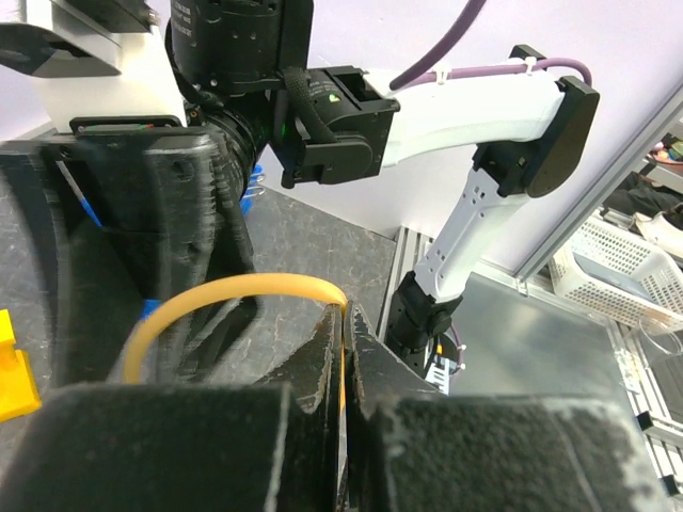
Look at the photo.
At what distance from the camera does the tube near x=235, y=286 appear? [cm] Around 14.2 cm.
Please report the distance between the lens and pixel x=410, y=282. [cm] 61.2 cm or so.
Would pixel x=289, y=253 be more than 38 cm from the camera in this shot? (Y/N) Y
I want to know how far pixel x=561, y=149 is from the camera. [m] It's roughly 0.393 m from the lens.
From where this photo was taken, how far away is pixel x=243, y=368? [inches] Around 22.6 in.
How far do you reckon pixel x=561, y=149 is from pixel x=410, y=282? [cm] roughly 28.2 cm
